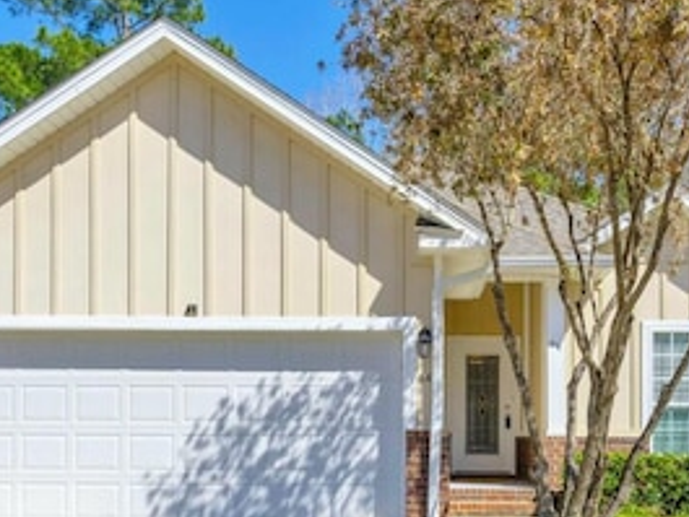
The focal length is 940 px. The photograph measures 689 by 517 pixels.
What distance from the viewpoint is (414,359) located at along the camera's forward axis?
413 inches

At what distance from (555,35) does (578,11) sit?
215 millimetres

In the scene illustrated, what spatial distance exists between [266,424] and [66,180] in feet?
11.7

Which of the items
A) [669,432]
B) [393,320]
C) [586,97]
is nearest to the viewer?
[586,97]

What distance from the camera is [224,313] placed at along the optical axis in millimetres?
10848

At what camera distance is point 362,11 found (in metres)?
7.81

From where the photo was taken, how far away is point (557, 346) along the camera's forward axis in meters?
12.0

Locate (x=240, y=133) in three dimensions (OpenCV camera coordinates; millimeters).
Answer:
(-1134, -1357, 11109)

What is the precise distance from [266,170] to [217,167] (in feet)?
1.84

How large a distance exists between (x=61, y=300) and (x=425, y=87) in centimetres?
543

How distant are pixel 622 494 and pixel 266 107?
5.79m

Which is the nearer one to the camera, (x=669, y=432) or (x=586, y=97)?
(x=586, y=97)

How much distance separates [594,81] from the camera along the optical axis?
6838mm

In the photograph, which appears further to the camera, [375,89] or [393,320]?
[393,320]

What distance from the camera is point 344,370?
35.2 ft

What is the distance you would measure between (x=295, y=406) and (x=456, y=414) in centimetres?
449

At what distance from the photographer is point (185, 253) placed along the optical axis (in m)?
11.0

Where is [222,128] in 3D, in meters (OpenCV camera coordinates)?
(-1.34, -1.42, 11.14)

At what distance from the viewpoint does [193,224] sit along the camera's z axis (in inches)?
434

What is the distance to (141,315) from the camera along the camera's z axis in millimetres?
10883

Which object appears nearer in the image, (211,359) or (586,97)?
(586,97)

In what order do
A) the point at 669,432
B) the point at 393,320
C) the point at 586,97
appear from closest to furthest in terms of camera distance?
1. the point at 586,97
2. the point at 393,320
3. the point at 669,432

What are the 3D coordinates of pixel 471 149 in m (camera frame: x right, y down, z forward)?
(1.04, -0.85, 7.70)
